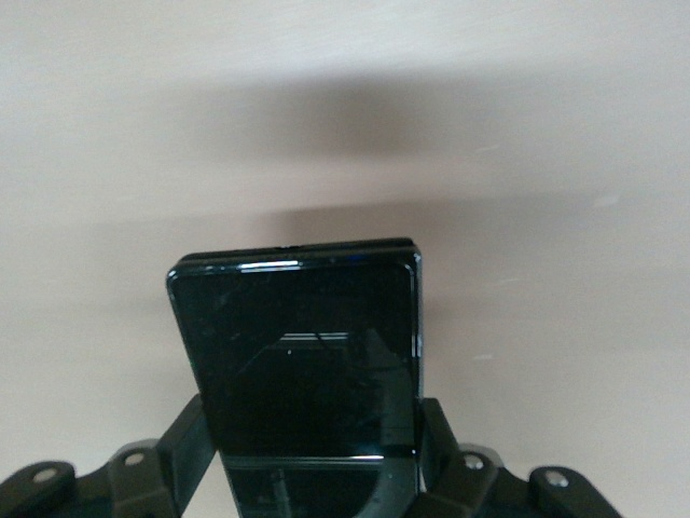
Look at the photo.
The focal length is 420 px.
(1) The spot at 601,186 farther than the spot at 230,364 by in mm? No need to be exact.
Solution: About 47 mm further away.
(2) The spot at 4,282 farther than the spot at 590,24 by in mm? No need to be exact.
Solution: About 58 mm further away.
(3) The spot at 55,205 farther than the phone located at 297,334 by in mm? No need to be exact.
Solution: About 69 mm further away.
